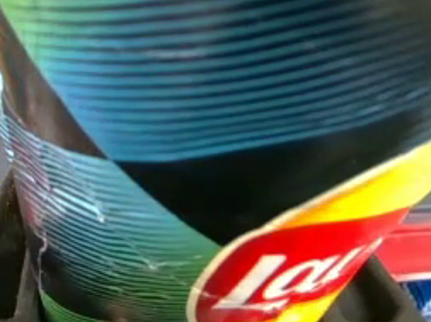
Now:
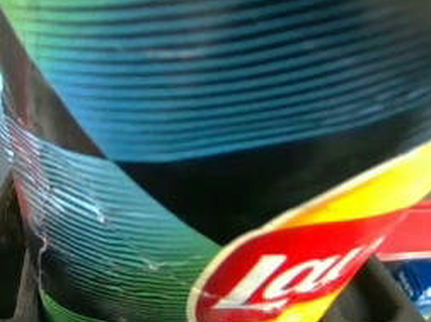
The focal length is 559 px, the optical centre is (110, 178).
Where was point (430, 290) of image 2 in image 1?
out of view
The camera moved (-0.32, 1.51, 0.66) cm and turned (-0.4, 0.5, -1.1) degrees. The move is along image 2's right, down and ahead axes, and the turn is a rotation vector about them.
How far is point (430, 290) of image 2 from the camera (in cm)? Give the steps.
Same point in image 1: out of view, so can't triangulate
Depth ~ 62.3 cm
